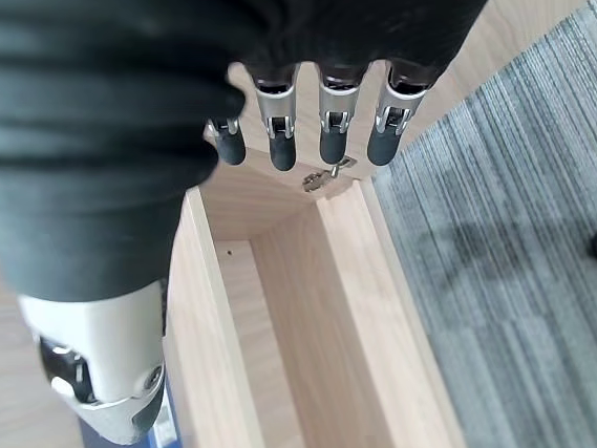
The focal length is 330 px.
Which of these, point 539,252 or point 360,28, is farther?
point 539,252

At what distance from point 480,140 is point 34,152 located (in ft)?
2.217

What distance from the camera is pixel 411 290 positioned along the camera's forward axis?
66.8 centimetres

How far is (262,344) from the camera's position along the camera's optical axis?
2.394 feet

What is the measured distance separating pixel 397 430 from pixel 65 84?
0.733 meters

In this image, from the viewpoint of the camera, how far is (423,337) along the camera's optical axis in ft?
2.081

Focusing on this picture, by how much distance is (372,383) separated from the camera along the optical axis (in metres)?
0.640

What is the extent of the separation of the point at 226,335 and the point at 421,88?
0.255m

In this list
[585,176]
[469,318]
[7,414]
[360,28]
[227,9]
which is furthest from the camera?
[469,318]

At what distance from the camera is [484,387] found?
0.593m

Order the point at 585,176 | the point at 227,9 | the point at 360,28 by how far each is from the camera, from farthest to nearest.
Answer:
the point at 585,176, the point at 360,28, the point at 227,9

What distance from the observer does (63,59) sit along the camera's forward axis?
0.034 m

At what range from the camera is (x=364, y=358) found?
651mm

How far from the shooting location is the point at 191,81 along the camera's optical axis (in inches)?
1.84

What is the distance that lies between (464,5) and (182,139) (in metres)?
0.061

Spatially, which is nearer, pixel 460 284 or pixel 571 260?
pixel 571 260

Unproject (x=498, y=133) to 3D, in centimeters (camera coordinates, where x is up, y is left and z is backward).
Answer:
(15.1, -33.4, -58.6)

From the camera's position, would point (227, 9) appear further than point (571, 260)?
No

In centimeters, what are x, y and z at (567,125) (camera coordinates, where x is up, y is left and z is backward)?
(14.9, -40.4, -53.2)

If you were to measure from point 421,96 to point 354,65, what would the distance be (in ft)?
0.183

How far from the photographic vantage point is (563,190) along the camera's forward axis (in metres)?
0.535

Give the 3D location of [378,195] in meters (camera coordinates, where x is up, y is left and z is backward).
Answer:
(0.060, -0.168, -0.713)

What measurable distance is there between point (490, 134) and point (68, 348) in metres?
0.677
